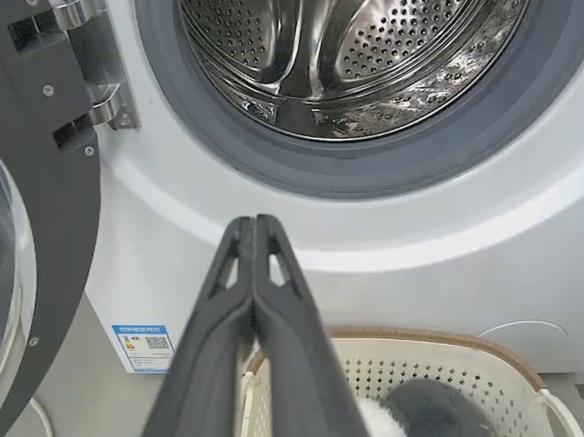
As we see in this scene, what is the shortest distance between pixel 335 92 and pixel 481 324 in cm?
32.0

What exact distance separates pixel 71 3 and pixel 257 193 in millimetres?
221

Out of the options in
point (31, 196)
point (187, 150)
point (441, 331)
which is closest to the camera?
point (31, 196)

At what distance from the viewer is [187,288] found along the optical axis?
49.9 centimetres

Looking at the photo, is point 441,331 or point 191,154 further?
point 441,331

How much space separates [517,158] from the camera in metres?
0.42

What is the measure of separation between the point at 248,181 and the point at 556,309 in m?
0.37

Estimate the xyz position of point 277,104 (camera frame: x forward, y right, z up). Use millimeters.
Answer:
(526, -19, 136)

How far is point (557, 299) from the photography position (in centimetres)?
50.5

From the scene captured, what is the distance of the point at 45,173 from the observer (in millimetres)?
312

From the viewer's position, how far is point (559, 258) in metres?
0.47

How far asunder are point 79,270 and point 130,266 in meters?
0.12

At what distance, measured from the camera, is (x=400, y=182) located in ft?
1.42

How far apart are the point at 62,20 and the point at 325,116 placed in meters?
0.30

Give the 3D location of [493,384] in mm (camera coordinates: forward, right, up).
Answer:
(510, 219, -181)

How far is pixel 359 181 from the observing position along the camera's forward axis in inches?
17.19

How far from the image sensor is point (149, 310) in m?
0.53

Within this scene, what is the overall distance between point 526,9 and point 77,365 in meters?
0.70

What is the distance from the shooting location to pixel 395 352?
52.1 centimetres

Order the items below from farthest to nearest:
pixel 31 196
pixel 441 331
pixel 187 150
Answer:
pixel 441 331 → pixel 187 150 → pixel 31 196

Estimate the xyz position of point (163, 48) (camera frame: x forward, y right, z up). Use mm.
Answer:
(356, -104, 139)

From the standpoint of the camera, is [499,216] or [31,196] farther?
[499,216]

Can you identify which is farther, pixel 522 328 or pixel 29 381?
pixel 522 328
